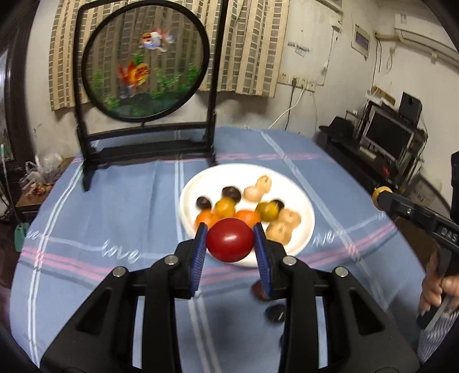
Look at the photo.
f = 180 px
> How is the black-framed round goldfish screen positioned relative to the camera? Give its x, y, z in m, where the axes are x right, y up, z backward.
(-0.182, 0.250, -0.290)
